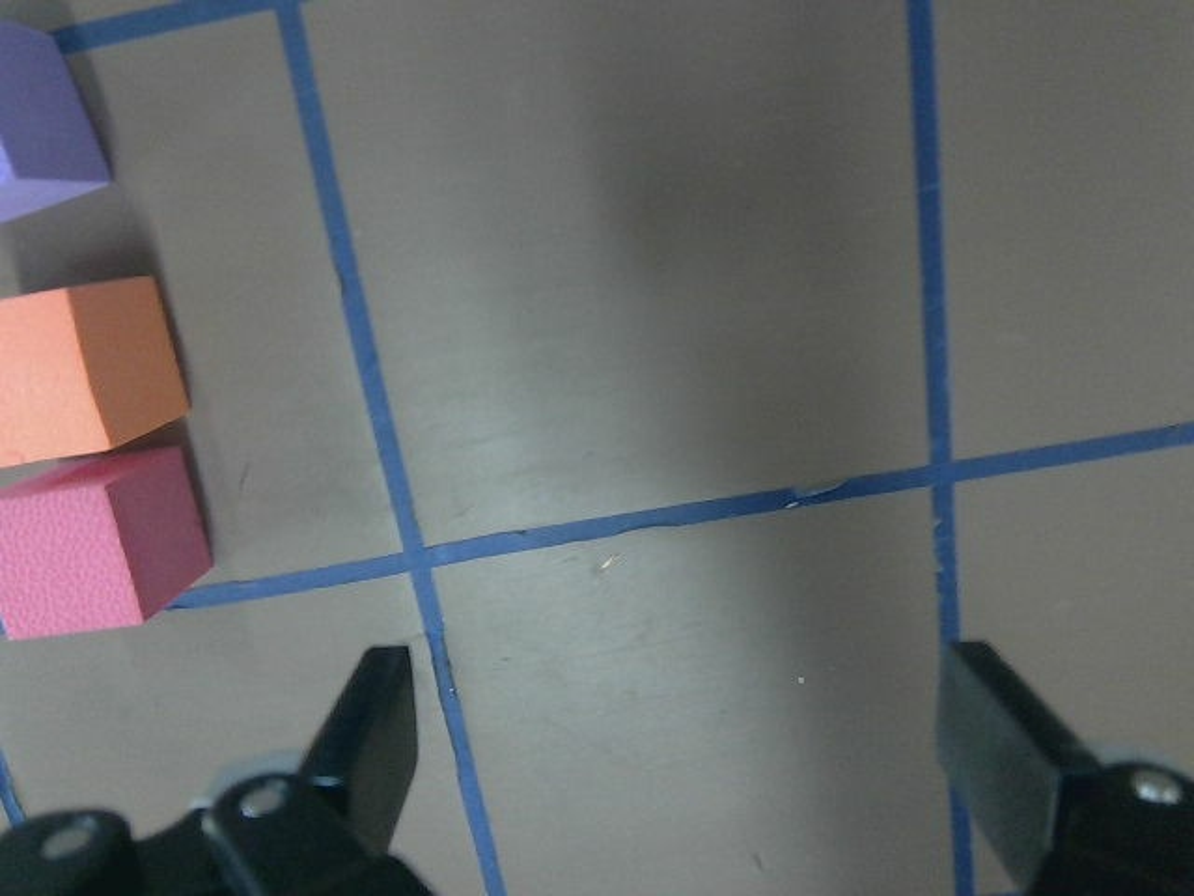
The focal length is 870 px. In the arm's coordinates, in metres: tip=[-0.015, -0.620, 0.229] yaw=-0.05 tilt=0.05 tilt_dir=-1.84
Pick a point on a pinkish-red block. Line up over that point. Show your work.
Pinkish-red block: at (101, 536)
Where the gripper would land: (656, 398)
Error right in the image ≈ -0.217 m
Error up in the image ≈ -0.039 m
Image right, in the arm's axes = (cos(yaw), sin(yaw)) = (cos(-0.05), sin(-0.05)) = (0.999, -0.050)
Image up, in the arm's axes = (-sin(yaw), cos(yaw)) = (0.050, 0.999)
Move = error right × image right + error up × image up = -0.217 × (0.999, -0.050) + (-0.039) × (0.050, 0.999) = (-0.219, -0.028) m
New position = tip + move = (-0.015, -0.620) + (-0.219, -0.028) = (-0.234, -0.648) m
Length of the move = √((-0.219)² + (-0.028)²) = 0.221 m
Lined up already (within 0.02 m)? 0.221 ≥ 0.02, so no
